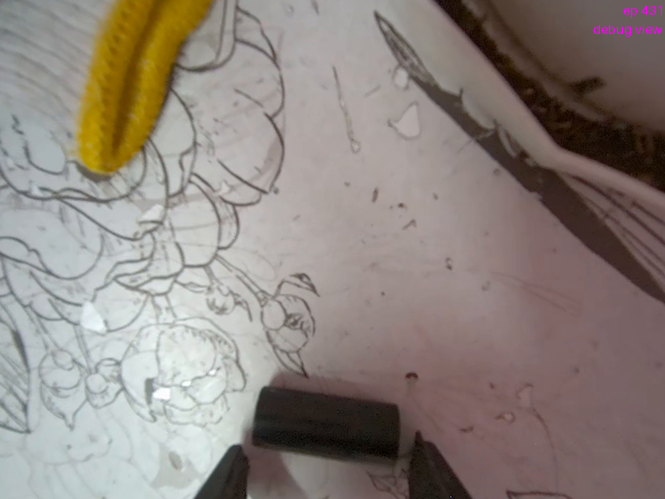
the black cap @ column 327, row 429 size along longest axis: 4 centimeters
